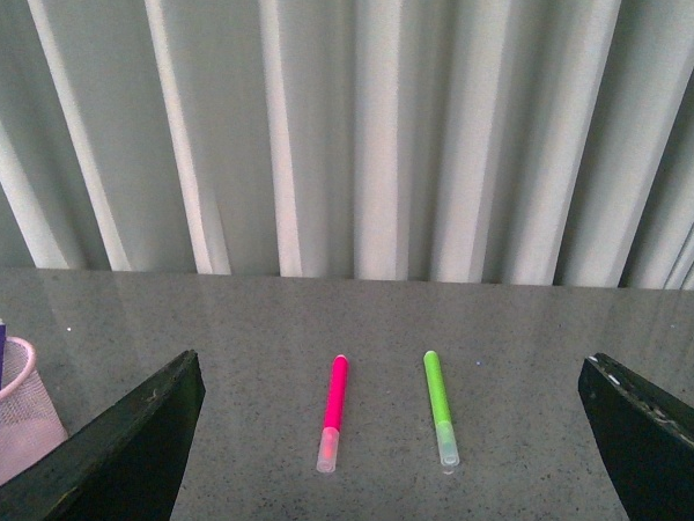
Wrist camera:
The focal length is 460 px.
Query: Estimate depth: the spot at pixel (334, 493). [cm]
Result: 36.4 cm
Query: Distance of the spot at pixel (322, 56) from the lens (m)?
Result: 0.550 m
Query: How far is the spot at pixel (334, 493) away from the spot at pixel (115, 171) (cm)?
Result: 48.3 cm
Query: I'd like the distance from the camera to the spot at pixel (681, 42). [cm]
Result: 47.6 cm
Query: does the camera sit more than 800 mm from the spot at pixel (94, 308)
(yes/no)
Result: no
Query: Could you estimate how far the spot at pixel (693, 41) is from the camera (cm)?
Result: 47.1 cm
